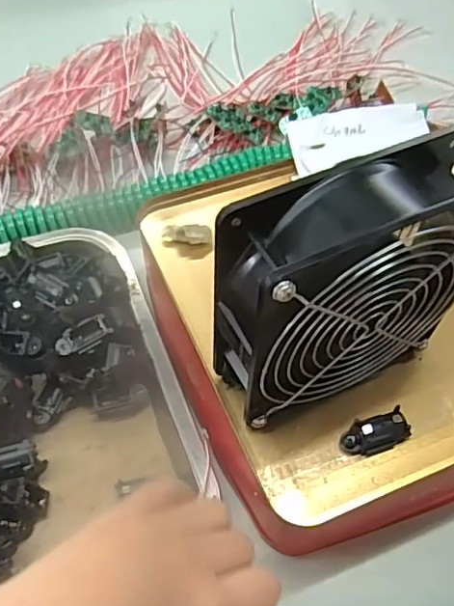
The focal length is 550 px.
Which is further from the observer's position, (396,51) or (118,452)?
(396,51)

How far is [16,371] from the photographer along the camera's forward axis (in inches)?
13.20

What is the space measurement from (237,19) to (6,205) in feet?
1.07

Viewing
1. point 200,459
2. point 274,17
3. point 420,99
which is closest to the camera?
point 200,459

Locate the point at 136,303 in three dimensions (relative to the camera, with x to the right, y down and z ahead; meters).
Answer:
(-0.062, 0.005, 0.388)

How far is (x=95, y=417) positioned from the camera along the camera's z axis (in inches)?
13.99

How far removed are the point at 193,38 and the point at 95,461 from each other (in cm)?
45.6

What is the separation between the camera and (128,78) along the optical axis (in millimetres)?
555

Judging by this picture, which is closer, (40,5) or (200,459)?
(200,459)

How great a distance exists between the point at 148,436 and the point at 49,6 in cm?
50.8

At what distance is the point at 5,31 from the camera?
0.62 metres

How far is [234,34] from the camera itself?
0.62m

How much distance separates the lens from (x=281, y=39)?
0.61m

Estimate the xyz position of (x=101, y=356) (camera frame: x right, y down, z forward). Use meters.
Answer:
(-0.083, 0.039, 0.367)

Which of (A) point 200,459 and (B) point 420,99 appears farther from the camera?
(B) point 420,99

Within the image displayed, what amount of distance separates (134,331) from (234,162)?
0.17 meters

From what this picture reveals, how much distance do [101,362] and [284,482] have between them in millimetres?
157

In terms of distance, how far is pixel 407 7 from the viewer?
0.65 metres

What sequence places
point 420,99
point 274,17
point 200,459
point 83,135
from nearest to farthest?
point 200,459
point 83,135
point 420,99
point 274,17

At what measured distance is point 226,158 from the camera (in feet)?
1.54

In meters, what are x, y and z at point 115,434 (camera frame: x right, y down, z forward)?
(-0.072, 0.088, 0.349)

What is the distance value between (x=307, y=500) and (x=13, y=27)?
0.58m

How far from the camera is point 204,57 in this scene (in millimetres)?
582
